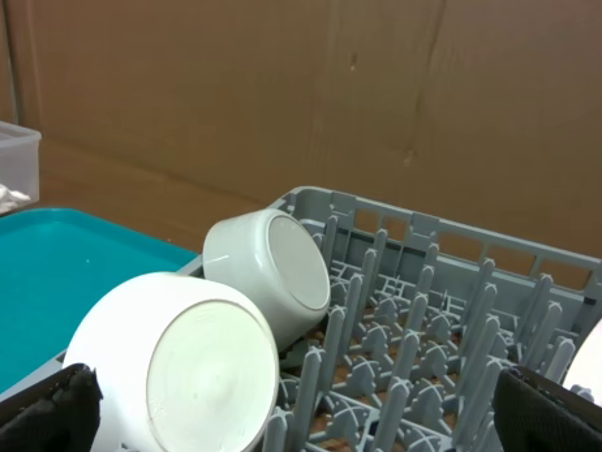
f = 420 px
Q1. Tell me how far the end effector's fingertips are from the bowls @ (176, 371).
A1. 0.121 meters

